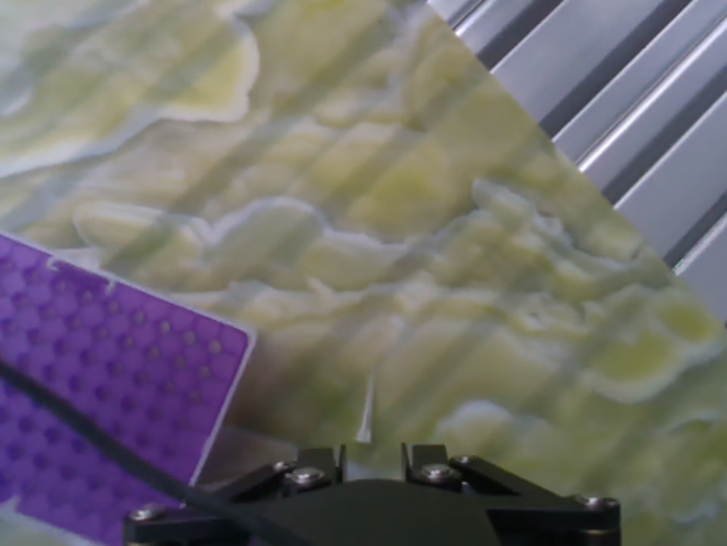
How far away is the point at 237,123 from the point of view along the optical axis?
0.282 m

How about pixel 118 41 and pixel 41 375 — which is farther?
pixel 118 41

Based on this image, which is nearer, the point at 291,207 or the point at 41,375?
the point at 41,375

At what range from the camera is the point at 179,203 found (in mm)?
278

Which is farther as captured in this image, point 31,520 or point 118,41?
point 118,41

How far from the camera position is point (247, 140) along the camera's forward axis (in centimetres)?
28.2

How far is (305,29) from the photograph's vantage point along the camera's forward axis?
0.286 m

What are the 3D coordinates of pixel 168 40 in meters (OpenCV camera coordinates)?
(-0.079, -0.094, 0.280)

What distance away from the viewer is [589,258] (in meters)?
0.293

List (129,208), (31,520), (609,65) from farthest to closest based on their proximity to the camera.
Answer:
(609,65) > (129,208) > (31,520)

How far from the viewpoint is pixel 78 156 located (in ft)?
0.902

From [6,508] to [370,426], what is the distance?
0.130 metres

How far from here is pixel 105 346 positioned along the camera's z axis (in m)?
0.230

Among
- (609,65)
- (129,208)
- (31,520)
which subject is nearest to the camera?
(31,520)

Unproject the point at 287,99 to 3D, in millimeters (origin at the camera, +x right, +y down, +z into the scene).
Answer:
(-32, -72, 284)

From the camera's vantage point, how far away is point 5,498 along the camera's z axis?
0.225m

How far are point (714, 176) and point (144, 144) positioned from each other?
0.246m

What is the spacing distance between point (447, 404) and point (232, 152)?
0.136 metres

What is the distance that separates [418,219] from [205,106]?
9.9 centimetres

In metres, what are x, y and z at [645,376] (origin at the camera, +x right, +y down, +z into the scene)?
(0.122, 0.045, 0.293)

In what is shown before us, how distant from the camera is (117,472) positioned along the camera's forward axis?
228mm

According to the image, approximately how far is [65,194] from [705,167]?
27.2cm

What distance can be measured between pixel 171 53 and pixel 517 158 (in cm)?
15.0
